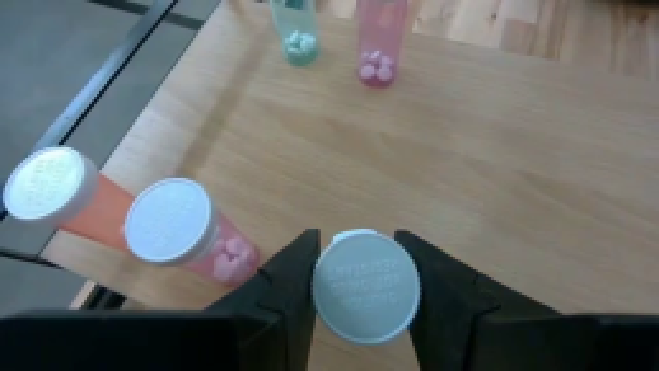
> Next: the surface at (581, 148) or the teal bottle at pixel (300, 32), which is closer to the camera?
surface at (581, 148)
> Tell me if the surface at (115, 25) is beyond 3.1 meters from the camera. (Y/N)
N
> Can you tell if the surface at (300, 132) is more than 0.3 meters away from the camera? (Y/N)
N
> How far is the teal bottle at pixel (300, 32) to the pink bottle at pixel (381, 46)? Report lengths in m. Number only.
0.050
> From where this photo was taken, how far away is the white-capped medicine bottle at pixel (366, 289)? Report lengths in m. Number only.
0.080
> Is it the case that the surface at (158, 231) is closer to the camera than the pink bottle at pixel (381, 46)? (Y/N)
Y
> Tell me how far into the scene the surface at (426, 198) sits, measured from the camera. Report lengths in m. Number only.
0.157
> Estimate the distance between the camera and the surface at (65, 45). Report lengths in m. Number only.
1.665
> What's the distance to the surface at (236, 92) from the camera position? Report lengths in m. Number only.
0.194
